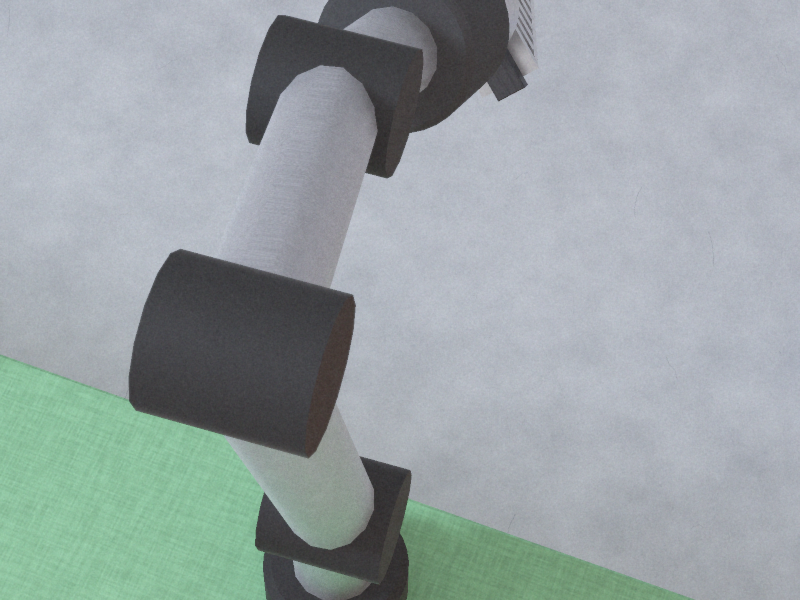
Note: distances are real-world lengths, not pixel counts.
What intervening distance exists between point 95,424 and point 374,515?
0.686ft

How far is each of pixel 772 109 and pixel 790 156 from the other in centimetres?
5.3

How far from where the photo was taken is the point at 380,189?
1.950 meters

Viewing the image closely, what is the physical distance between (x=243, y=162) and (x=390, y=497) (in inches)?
41.63

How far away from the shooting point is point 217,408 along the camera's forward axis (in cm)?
65.2

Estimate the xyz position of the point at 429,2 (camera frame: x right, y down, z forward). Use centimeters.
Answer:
(1.2, -12.3, 89.4)

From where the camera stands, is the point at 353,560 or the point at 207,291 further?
the point at 353,560

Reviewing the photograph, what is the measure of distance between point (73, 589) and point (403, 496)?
0.609 ft

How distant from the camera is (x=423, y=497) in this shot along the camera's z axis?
1.800m

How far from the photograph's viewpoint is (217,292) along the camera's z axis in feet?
2.139

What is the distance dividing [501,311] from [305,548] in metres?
0.961

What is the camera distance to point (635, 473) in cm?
181.3

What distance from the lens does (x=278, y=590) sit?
39.47 inches

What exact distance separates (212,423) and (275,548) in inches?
11.76

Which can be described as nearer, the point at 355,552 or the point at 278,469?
the point at 278,469

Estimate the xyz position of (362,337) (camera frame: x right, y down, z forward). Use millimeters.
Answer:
(-32, 32, 1874)

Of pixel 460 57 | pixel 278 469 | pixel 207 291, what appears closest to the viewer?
pixel 207 291

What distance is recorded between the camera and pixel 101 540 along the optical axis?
3.450 ft

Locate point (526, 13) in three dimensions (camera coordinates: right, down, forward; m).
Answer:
(0.061, -0.137, 1.035)

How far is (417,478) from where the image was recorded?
1.808 m

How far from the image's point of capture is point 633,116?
78.45 inches

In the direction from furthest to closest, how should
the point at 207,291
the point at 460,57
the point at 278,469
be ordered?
the point at 460,57 → the point at 278,469 → the point at 207,291

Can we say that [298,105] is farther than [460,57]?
No
